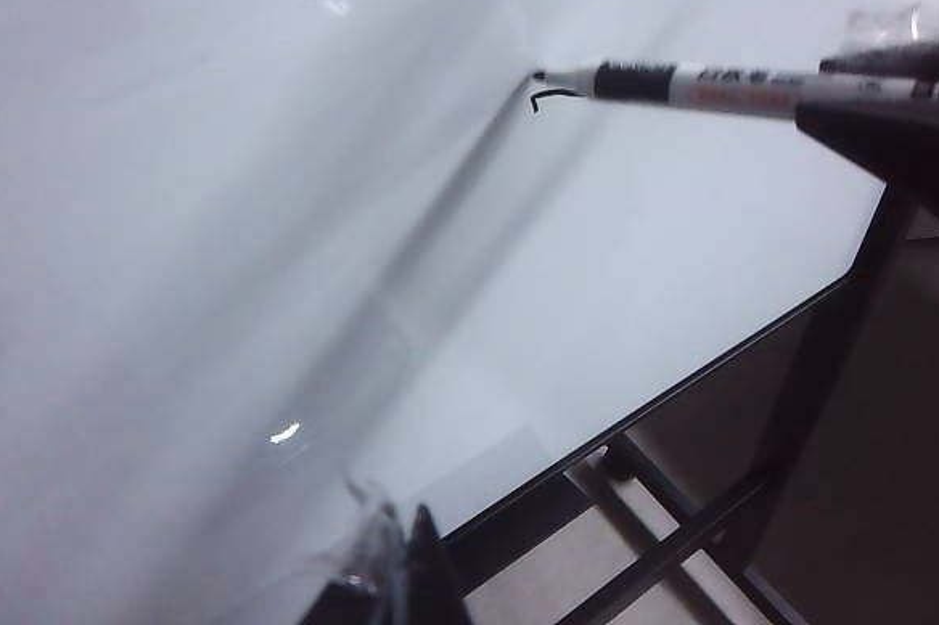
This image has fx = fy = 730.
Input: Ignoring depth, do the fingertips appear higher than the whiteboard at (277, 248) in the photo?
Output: No.
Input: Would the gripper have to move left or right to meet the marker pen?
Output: Right.
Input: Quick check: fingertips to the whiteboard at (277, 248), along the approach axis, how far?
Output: Around 162mm.
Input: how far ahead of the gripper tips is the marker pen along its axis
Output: Around 166mm.
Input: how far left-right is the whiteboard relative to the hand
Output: Left by 62mm.
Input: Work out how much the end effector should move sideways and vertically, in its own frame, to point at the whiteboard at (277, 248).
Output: Left by 62mm, down by 50mm.
